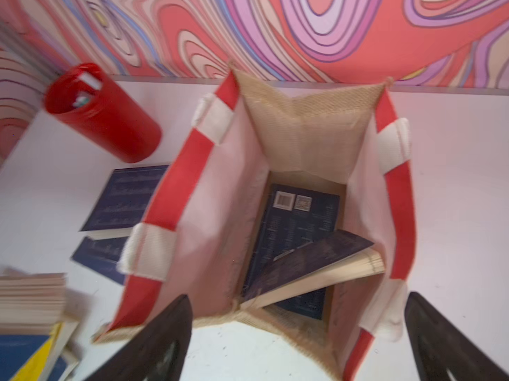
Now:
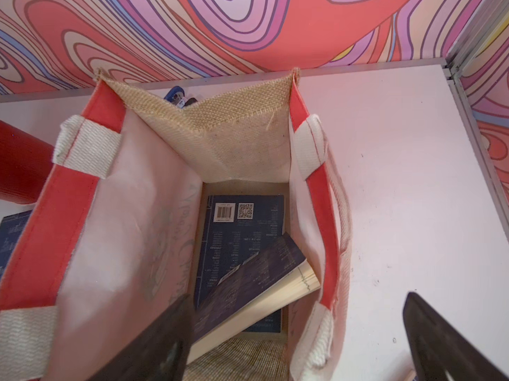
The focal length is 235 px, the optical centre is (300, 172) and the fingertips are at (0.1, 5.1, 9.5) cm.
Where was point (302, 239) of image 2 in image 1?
[365, 231]
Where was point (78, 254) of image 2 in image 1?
[193, 199]
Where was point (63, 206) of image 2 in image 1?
[191, 159]
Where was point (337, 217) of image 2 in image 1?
[415, 210]
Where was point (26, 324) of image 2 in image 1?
[160, 239]
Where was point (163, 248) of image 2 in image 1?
[236, 216]
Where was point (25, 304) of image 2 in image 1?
[161, 224]
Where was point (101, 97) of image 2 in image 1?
[228, 82]
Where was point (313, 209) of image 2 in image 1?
[388, 201]
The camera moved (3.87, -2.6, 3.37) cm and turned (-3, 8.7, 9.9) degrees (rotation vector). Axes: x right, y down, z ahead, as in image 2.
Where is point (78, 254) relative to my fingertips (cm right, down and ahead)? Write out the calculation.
Same point in image 1: (193, 199)
Lens distortion: small
Corrected for the turn = (193, 199) rotated by (3, -8.7, -9.9) degrees = (153, 211)
Parallax in x = 153 − 78 = 75 px
Pixels from centre = 153 − 300 = -147 px
Depth = (focal length × move right − pixels from centre × move ahead) / parallax = (235 × 3.87 − (-147) × 3.37) / 75 = (909.45 − (-495.39)) / 75 = 1404.84 / 75 = 18.7 cm
Right of the camera ≈ -17.6 cm
Down from the camera ≈ 6.1 cm
From the fingertips = (right, down, depth) − fingertips = (-17.6, 6.1, 18.7) − (0.1, 5.1, 9.5) = (-17.7, 1.0, 9.2) cm
Between the fingers? no
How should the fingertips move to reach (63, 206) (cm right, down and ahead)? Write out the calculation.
Same point in image 1: (191, 159)
Lens distortion: small
Corrected for the turn = (191, 159) rotated by (3, -8.7, -9.9) degrees = (142, 169)
Parallax in x = 142 − 63 = 79 px
Pixels from centre = 142 − 300 = -158 px
Depth = (focal length × move right − pixels from centre × move ahead) / parallax = (235 × 3.87 − (-158) × 3.37) / 79 = (909.45 − (-532.46)) / 79 = 1441.91 / 79 = 18.3 cm
Right of the camera = (x − centre x) × depth / focal length = (63 − 300) × 18.3 / 235 = -18.5 cm
Down from the camera = (y − centre y) × depth / focal length = (206 − 172) × 18.3 / 235 = 2.6 cm
From the fingertips = (right, down, depth) − fingertips = (-18.5, 2.6, 18.3) − (0.1, 5.1, 9.5) = (-18.6, -2.5, 8.8) cm
Between the fingers? no
